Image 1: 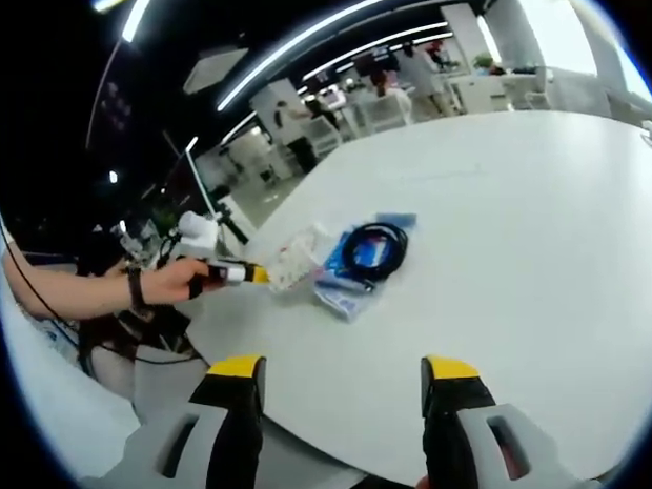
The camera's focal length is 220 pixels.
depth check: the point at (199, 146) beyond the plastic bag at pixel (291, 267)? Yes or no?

yes

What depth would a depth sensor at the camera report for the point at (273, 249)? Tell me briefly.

The point at (273, 249) sits about 598 mm away.

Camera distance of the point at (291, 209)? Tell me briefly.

Approximately 762 mm.

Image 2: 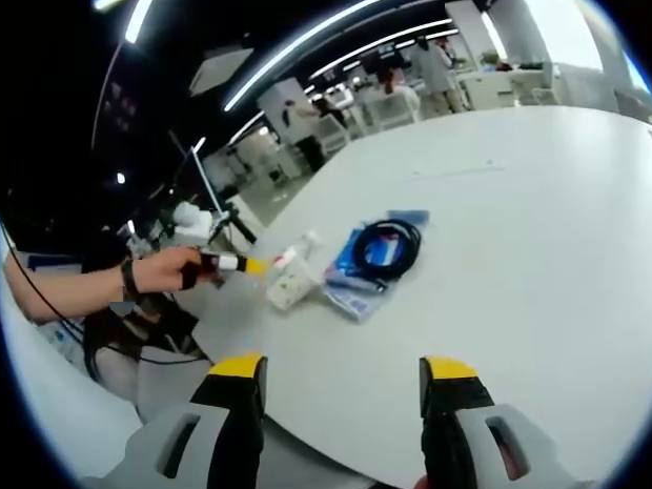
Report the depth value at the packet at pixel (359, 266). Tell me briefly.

Its depth is about 325 mm.

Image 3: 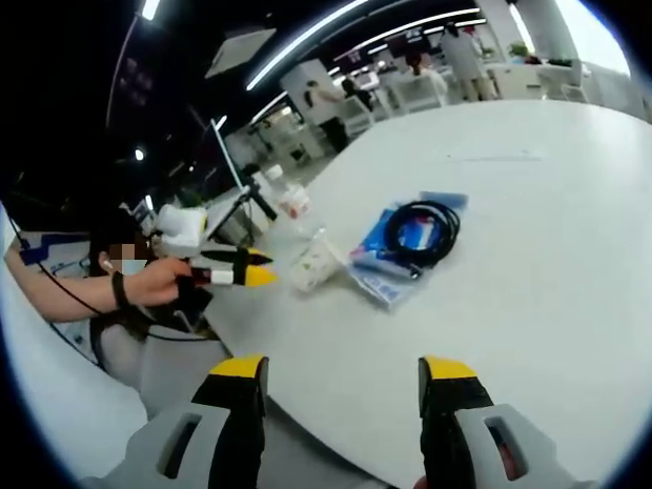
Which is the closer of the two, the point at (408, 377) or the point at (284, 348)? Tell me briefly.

The closer one is the point at (408, 377).

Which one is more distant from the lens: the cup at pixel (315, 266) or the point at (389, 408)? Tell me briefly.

The cup at pixel (315, 266).

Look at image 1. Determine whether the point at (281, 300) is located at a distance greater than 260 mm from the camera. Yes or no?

yes

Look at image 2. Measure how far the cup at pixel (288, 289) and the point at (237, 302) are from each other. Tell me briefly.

About 221 mm.

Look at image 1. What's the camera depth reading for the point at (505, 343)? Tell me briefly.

The camera is 166 mm from the point at (505, 343).

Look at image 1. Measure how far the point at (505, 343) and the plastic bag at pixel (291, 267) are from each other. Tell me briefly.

Close to 332 mm.

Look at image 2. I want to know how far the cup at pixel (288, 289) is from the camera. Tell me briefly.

I'd estimate 372 mm.

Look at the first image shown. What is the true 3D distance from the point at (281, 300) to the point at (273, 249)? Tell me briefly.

Approximately 210 mm.

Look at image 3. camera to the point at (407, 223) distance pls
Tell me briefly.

325 mm or so.

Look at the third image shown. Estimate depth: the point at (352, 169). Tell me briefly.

Depth: 693 mm.

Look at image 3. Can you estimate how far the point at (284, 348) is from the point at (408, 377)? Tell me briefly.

Somewhere around 191 mm.

